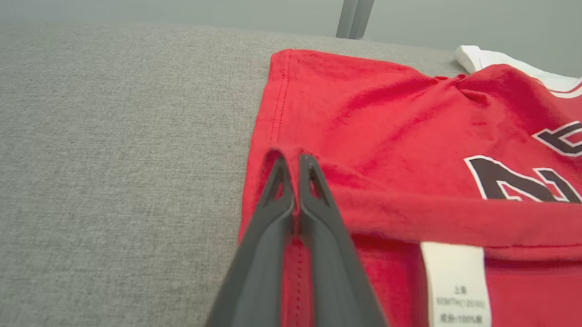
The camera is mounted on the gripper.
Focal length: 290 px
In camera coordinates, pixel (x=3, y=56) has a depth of 22.1 centimeters.
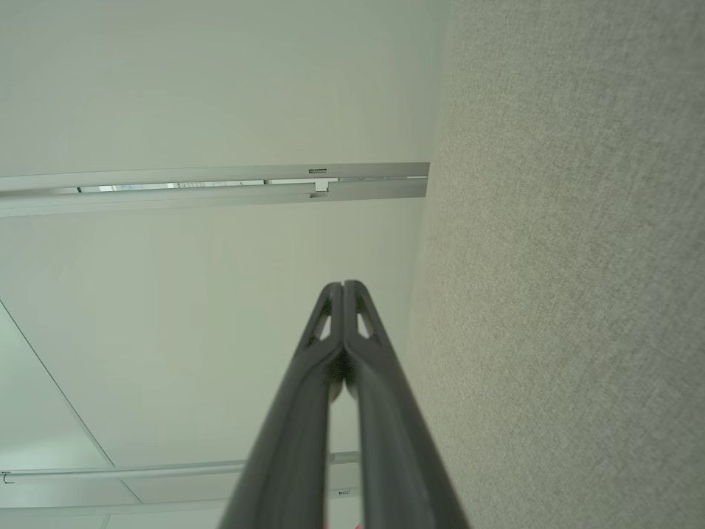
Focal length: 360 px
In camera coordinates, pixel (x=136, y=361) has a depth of 82.8 centimeters.
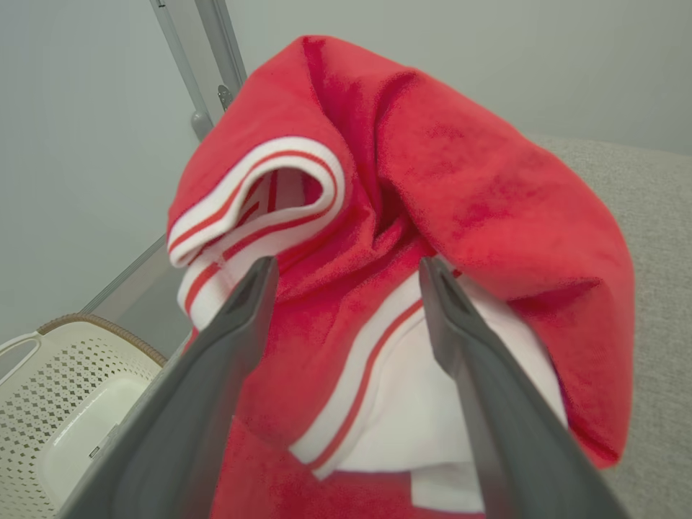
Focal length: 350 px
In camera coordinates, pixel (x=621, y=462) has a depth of 13.6 centimeters.
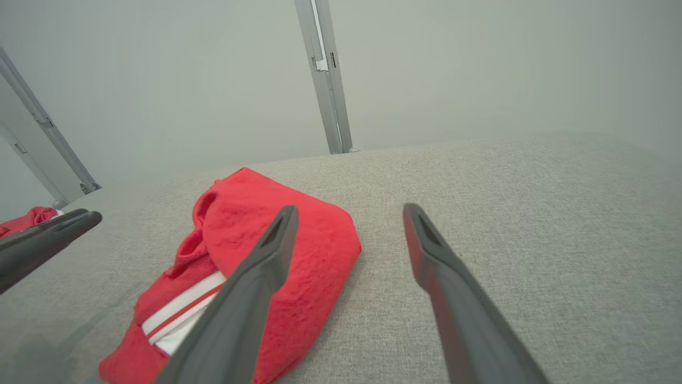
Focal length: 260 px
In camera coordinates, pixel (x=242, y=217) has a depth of 20.6 centimeters.
